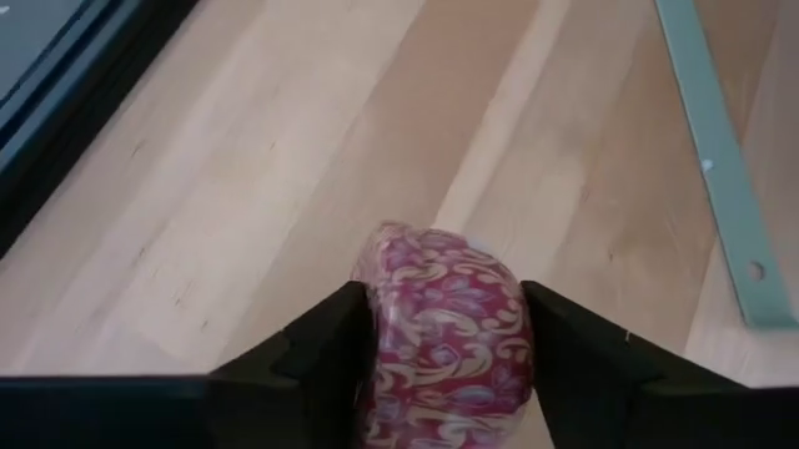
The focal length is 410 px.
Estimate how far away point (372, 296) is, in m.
0.095
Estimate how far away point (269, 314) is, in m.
0.138
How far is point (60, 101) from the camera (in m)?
0.153
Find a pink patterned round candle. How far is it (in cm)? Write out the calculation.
Pixel: (447, 392)
Endpoints: (379, 338), (531, 331)
Apparent size = √((531 − 379)² + (338 − 331)²) = 152 px
True size ≈ 3.3 cm
Depth = focal length × true size / apparent size = 410 × 3.3 / 152 = 8.9 cm
